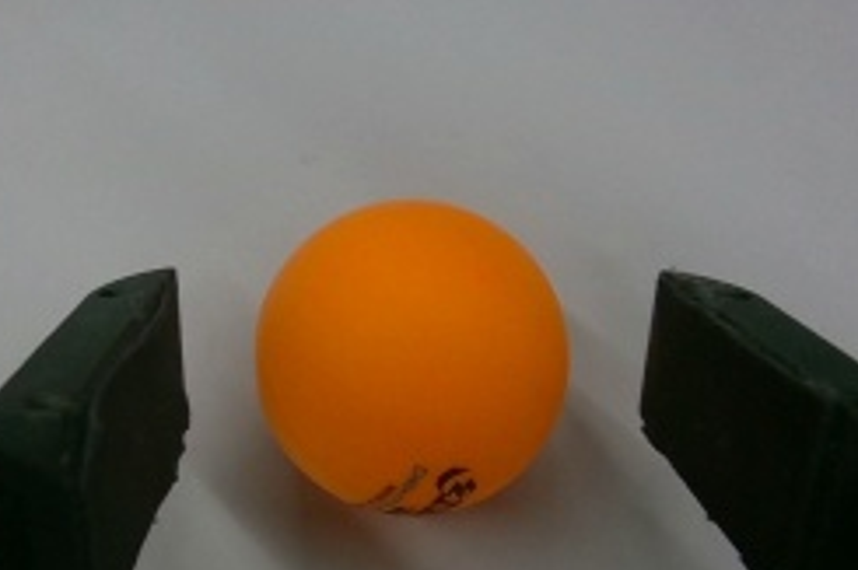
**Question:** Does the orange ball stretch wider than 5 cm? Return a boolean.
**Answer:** false

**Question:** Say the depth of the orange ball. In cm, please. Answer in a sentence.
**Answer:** The orange ball is at a depth of 8.0 cm.

